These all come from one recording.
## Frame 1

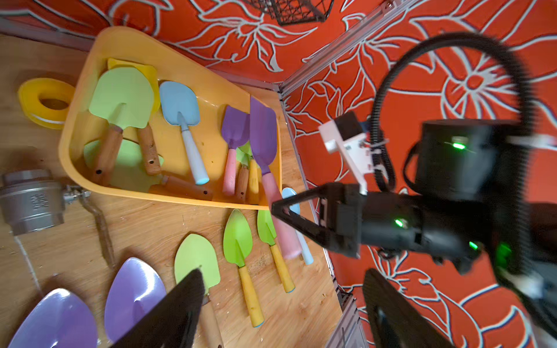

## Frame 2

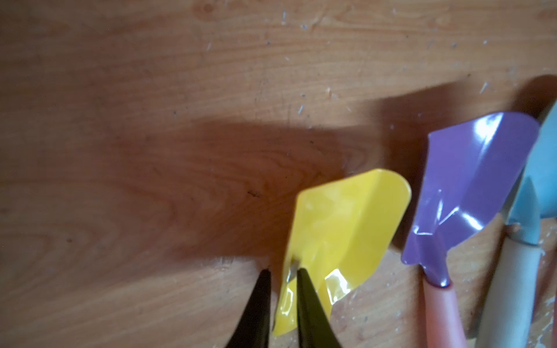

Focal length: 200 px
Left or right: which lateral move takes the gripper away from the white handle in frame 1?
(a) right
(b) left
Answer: a
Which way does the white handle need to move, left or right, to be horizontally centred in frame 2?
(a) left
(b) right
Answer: a
